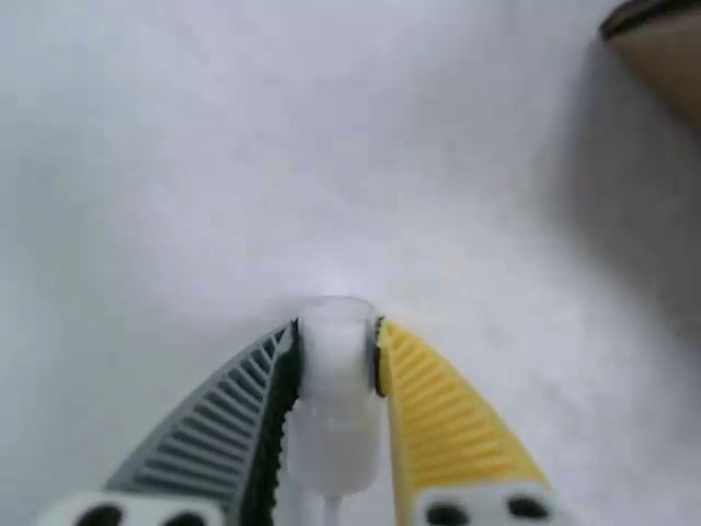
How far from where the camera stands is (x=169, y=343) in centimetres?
15.7

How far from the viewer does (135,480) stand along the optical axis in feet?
0.278

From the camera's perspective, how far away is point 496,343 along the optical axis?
5.78 inches

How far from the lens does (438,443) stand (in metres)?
0.098

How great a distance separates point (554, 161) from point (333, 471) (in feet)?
0.330

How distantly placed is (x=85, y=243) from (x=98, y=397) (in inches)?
2.10

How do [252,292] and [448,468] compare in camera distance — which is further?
[252,292]

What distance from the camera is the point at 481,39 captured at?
12.2 cm

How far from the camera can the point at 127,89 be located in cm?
13.4

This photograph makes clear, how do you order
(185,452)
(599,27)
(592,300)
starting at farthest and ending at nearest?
(592,300), (599,27), (185,452)

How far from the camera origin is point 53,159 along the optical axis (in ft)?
0.465

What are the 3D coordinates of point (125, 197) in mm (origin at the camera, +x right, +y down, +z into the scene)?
(-65, -20, 144)

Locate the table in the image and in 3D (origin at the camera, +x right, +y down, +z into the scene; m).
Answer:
(165, 132), at (-0.051, -0.037, 0.137)

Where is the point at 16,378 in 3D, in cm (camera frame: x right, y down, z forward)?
(-11.2, 3.8, 16.6)

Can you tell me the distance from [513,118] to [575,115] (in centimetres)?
1.5

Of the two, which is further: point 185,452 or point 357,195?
point 357,195

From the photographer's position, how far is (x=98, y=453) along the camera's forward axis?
173mm

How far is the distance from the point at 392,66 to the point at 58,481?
182 millimetres
